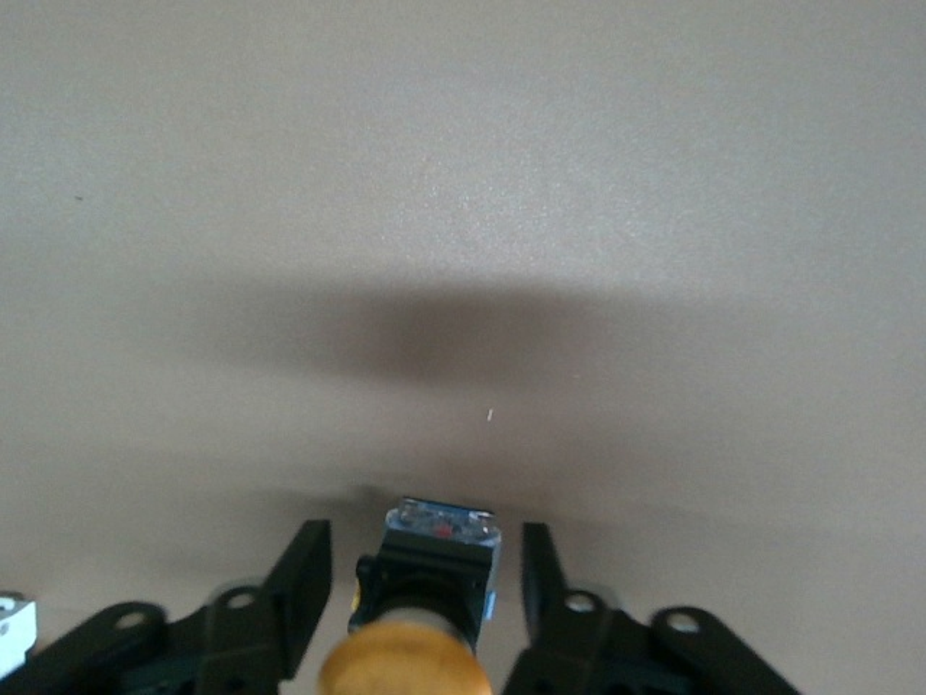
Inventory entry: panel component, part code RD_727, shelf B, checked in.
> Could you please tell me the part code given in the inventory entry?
The part code is RD_727.
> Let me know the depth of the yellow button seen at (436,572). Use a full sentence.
The yellow button seen at (436,572) lies at roughly 15.0 cm from the camera.
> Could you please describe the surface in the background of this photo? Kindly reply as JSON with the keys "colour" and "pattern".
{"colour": "greyish beige", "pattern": "plain"}
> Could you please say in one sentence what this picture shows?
Two black gripper fingers are on either side of a small part with a rounded yellow-orange end, a black body and a clear section, against a plain greyish-beige surface.
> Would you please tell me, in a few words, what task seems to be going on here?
Grasping or positioning a small part
